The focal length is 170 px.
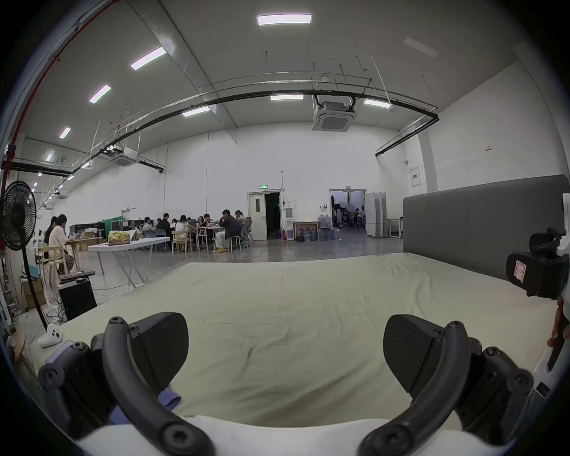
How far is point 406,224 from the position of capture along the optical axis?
51.38 inches

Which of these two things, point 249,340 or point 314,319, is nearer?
point 249,340

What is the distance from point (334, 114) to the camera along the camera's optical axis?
3507mm

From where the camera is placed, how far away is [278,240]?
7.238 m

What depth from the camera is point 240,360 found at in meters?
0.331

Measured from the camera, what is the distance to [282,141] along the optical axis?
726.6 centimetres

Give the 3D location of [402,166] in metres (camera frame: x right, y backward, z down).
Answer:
(5.971, -7.254, -3.210)

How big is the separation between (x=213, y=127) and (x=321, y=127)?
546.6cm

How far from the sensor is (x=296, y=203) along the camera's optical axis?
7399 mm

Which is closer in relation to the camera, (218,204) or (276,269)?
(276,269)

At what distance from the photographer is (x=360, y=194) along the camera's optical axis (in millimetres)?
7784

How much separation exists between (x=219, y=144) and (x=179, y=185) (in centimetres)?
275.8

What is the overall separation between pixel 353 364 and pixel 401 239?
6890 mm

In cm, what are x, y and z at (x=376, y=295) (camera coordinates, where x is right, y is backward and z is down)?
(38.0, -62.5, 28.1)

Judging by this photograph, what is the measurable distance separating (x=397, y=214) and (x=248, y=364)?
8.972 m

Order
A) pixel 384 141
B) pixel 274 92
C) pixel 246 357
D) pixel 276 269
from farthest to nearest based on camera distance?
pixel 384 141 → pixel 274 92 → pixel 276 269 → pixel 246 357

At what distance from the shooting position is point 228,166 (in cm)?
732.1

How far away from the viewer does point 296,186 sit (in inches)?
290.26

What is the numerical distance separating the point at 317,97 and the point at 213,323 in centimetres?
461.8

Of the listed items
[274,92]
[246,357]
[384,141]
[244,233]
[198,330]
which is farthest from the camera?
[384,141]

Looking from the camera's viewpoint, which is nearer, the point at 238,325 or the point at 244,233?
the point at 238,325

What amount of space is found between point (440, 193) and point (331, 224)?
6.187m

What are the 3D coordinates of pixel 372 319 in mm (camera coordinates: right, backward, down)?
(280, -463, 294)
